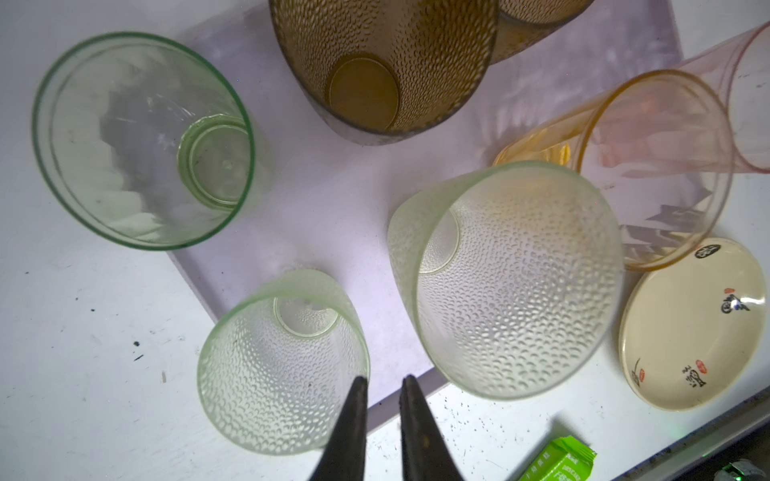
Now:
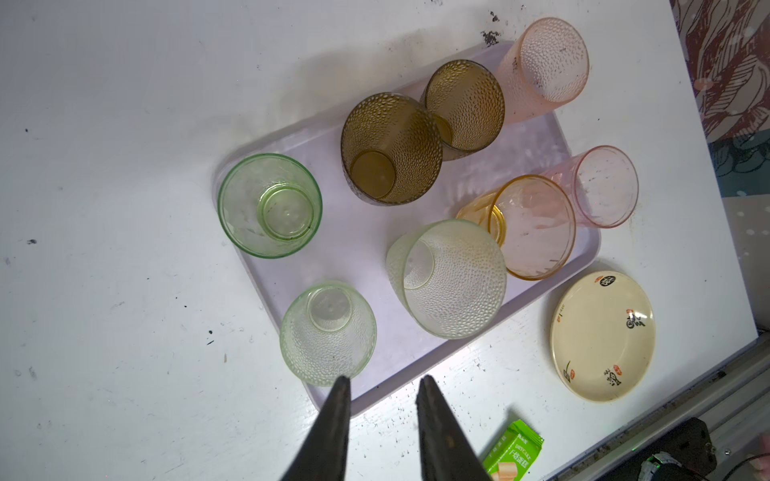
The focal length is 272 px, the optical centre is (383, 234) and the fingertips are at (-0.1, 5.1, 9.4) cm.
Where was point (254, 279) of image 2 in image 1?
[184, 269]
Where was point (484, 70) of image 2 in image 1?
out of view
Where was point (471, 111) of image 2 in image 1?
out of view
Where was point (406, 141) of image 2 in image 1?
[417, 25]
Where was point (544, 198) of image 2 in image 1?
[668, 121]
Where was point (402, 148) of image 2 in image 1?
[410, 40]
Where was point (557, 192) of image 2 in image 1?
[704, 105]
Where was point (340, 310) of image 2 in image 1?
[321, 307]
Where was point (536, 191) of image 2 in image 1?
[657, 107]
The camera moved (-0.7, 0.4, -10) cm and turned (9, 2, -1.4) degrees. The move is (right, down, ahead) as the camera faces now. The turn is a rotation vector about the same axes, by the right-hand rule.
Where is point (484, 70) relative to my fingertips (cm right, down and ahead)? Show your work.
Same point in image 1: out of view, so can't triangulate
Depth by eye ≈ 23.1 cm
Right of the camera ≈ 8.6 cm
Down from the camera ≈ -13.0 cm
From the fingertips = (right, down, depth) - fingertips = (8.6, -13.0, 23.1) - (-0.1, 5.1, 9.4) = (8.7, -18.1, 13.7) cm
Between the fingers? no
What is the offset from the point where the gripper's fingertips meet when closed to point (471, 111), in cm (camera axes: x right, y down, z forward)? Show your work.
Same point in image 1: out of view, so can't triangulate
Depth by eye ≈ 27.0 cm
Right of the camera ≈ 8.7 cm
Down from the camera ≈ -11.4 cm
From the fingertips = (right, down, depth) - fingertips = (8.7, -11.4, 27.0) - (-0.1, 5.1, 9.4) = (8.8, -16.5, 17.6) cm
Between the fingers? no
